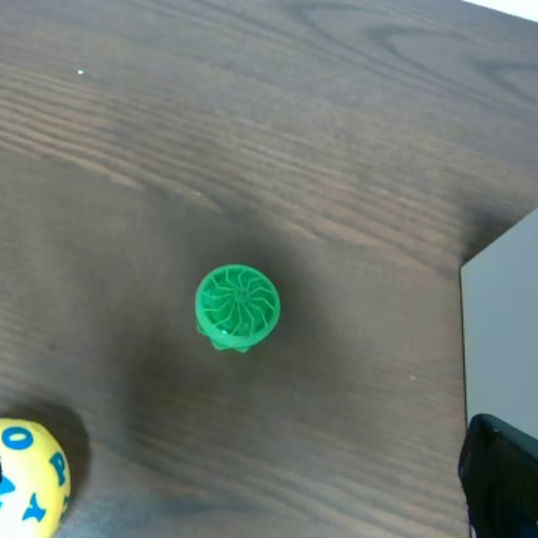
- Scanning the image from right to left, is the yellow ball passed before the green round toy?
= no
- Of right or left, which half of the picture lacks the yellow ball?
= right
